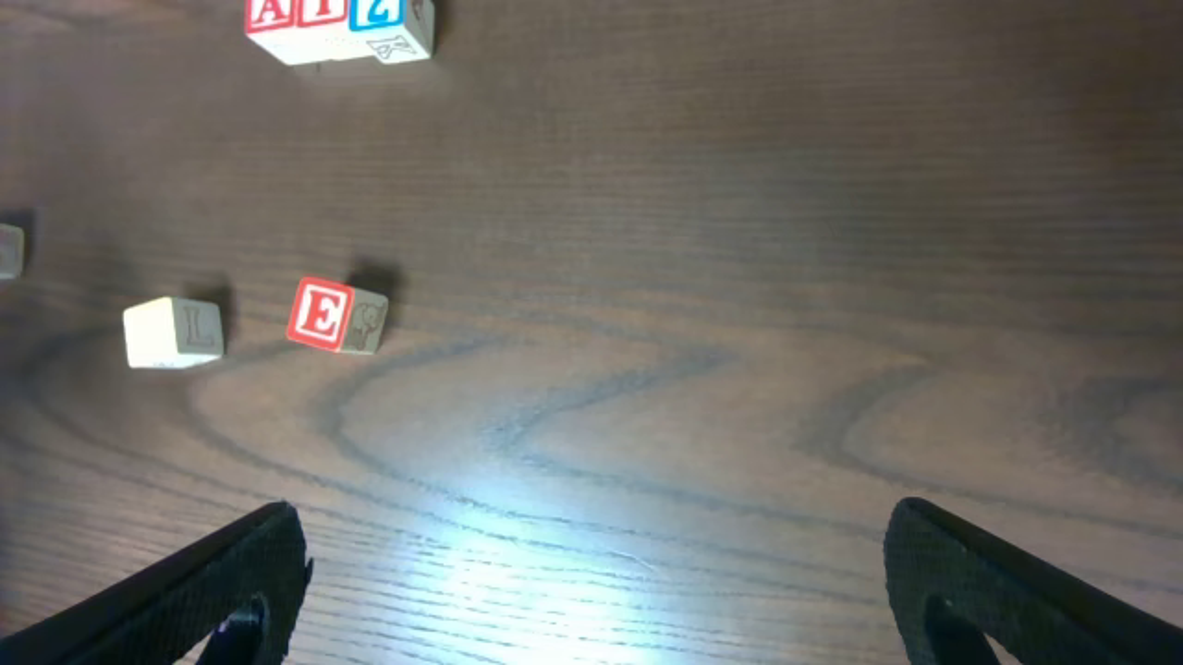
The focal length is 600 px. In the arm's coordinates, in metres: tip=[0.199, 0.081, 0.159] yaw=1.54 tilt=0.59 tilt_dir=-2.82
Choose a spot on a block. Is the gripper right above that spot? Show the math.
Block: pixel (174, 340)
Where the gripper would land: (677, 459)
Error right in the picture ≈ -0.240 m
Error up in the picture ≈ 0.053 m
Picture right, in the arm's axes = (cos(yaw), sin(yaw)) = (cos(1.54), sin(1.54)) = (0.031, 1.000)
Picture up, in the arm's axes = (-sin(yaw), cos(yaw)) = (-1.000, 0.031)
Move = error right × picture right + error up × picture up = -0.240 × (0.031, 1.000) + 0.053 × (-1.000, 0.031) = (-0.060, -0.238) m
Target = tip + move = (0.199, 0.081) + (-0.060, -0.238) = (0.139, -0.157) m
Distance to move = √((-0.060)² + (-0.238)²) = 0.245 m
Lined up (within 0.02 m)? 0.245 ≥ 0.02, so no
